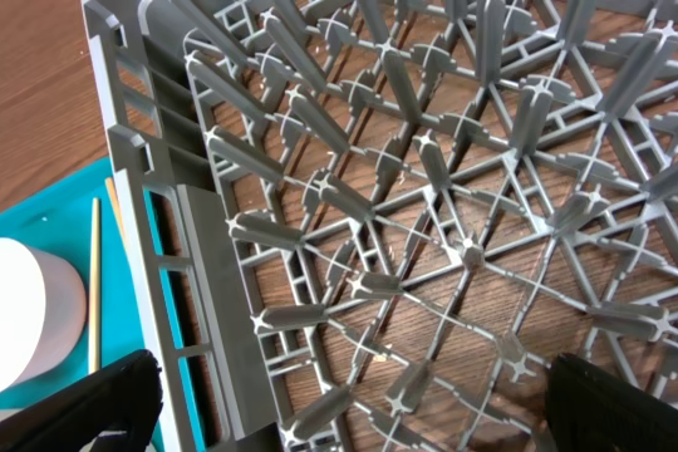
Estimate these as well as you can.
Input: what's the side-to-side gap from the fingers to the grey dish rack seen at (170, 163)
1. 120mm to the left 2. 120mm to the right
Output: 1.
Input: what's the side-to-side gap from the fingers to the thin wooden chopstick seen at (94, 295)
1. 216mm to the left 2. 216mm to the right
Output: 1.
Input: fingertips to the grey dish rack seen at (170, 163), forward component along the tool axis only?
1. 93mm 2. 185mm 3. 372mm 4. 46mm
Output: 2.
